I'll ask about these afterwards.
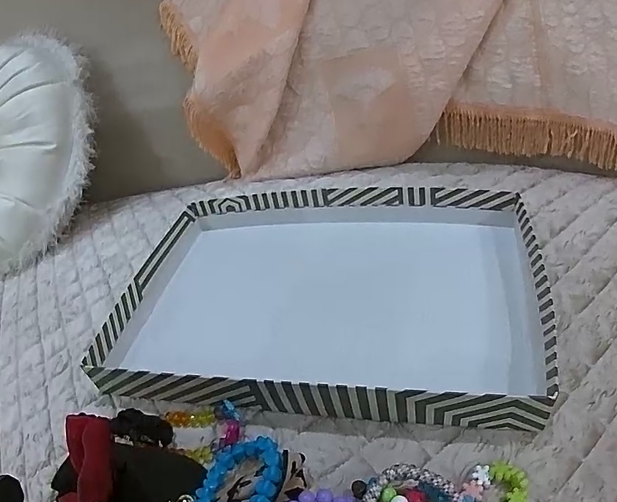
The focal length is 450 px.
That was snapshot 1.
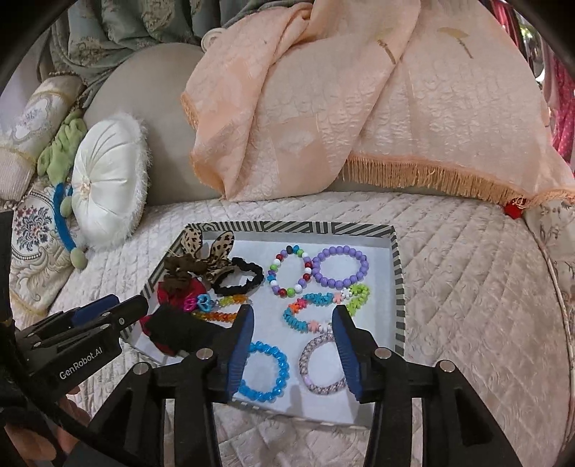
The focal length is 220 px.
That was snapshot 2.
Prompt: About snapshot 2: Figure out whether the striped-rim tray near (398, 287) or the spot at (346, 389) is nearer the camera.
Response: The spot at (346, 389).

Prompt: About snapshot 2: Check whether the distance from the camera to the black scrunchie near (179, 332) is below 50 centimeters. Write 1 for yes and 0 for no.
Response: 1

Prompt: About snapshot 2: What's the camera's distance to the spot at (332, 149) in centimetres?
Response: 31.7 centimeters.

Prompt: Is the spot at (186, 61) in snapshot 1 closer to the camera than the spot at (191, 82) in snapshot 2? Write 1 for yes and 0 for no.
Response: 0

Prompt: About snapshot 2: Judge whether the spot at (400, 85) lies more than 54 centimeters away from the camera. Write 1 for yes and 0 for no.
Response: 0

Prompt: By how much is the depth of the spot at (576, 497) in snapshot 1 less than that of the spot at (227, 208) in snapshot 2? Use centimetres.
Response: 25.3 centimeters.

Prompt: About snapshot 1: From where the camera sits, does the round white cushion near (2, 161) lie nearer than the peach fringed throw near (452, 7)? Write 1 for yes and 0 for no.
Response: 0

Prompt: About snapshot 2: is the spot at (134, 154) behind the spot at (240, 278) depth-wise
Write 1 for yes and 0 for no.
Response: 1

